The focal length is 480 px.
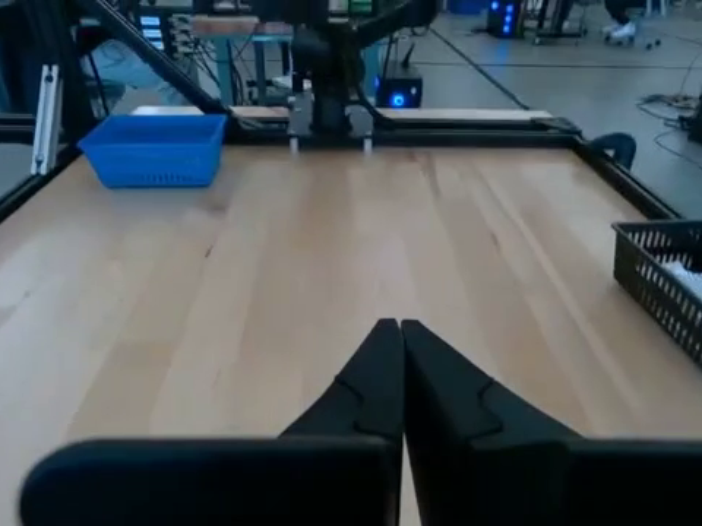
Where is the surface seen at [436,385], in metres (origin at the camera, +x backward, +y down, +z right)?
(-0.074, 0.019, 0.013)

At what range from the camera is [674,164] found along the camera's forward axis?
2929mm

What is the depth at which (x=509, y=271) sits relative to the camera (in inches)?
17.42

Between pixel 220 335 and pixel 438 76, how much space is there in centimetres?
417.7

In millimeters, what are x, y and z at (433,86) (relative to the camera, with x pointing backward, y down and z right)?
(-3847, -1436, 674)

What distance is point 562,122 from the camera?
2.483 ft

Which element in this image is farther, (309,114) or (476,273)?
(309,114)

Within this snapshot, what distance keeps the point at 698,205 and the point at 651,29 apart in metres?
3.919

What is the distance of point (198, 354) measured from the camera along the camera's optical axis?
348 millimetres

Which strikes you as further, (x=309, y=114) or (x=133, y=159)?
(x=309, y=114)

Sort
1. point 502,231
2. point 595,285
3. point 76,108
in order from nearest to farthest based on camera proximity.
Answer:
point 595,285
point 502,231
point 76,108

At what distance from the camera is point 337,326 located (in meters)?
0.376

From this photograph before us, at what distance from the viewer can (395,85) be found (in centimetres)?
257.2

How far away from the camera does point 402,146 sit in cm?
70.9

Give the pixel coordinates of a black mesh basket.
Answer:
[653,278]

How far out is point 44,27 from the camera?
603mm

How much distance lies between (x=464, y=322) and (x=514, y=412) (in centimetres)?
32.6

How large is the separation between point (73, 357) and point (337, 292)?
0.204m
